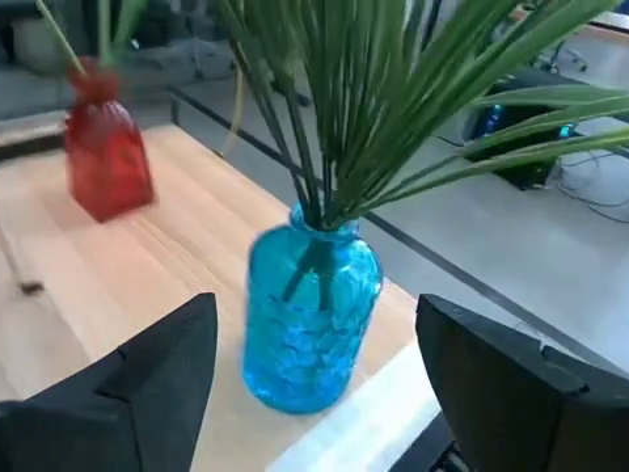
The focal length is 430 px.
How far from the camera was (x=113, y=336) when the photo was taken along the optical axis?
0.794 ft

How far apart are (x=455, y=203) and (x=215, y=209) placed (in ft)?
7.10

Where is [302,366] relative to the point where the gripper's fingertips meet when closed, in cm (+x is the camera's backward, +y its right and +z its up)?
(-9.5, -0.9, -4.4)

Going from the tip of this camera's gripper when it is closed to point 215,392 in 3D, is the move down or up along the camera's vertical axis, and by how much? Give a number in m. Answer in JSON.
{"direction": "down", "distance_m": 0.066}

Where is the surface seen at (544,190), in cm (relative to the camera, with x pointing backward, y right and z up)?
(-258.6, 134.2, 26.5)

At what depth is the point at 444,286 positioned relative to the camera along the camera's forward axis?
5.978ft

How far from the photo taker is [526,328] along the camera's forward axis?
168.9 cm

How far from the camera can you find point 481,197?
8.018 feet

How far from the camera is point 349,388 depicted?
24.1 cm

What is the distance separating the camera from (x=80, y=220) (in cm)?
31.7

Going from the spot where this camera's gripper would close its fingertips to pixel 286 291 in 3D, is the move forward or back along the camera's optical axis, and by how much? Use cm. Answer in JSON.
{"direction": "forward", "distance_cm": 7.6}

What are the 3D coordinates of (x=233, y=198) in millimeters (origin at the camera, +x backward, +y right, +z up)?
(-370, -71, 33)

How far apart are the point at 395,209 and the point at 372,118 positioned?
213.7 cm

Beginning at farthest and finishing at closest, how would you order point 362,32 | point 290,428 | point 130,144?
1. point 130,144
2. point 290,428
3. point 362,32

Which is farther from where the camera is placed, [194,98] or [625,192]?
[194,98]

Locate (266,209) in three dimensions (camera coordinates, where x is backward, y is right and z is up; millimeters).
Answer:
(-364, -42, 23)

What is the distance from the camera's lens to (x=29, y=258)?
28.0cm

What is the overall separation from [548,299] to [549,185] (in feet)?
3.48

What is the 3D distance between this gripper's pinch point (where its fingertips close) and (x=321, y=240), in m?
0.07

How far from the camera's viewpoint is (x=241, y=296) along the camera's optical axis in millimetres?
282

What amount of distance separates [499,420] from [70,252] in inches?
11.73

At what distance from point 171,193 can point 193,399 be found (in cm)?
30.4

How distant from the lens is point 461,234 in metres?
2.13

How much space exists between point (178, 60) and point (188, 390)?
3.93 metres

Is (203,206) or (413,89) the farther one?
(203,206)

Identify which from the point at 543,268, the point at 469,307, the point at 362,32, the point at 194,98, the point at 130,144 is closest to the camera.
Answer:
the point at 362,32

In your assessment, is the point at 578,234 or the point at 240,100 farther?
the point at 240,100
